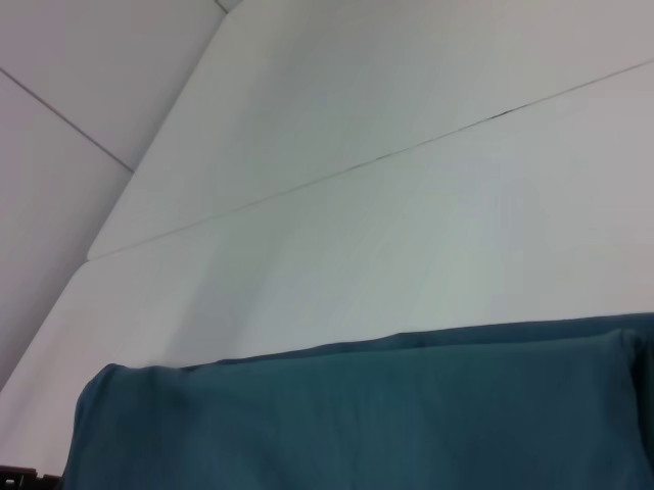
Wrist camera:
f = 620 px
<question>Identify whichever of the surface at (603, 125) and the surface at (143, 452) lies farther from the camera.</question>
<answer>surface at (143, 452)</answer>
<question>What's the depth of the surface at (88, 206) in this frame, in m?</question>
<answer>1.000</answer>
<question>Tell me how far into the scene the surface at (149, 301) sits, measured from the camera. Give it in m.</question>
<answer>0.683</answer>
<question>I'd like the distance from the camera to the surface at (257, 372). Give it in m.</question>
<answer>0.443</answer>
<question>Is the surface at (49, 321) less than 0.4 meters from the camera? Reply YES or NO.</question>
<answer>NO</answer>
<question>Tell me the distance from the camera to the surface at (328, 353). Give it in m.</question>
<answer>0.420</answer>
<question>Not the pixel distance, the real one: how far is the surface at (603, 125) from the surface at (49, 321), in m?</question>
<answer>0.776</answer>
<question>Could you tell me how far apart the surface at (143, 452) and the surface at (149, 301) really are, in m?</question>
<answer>0.221</answer>
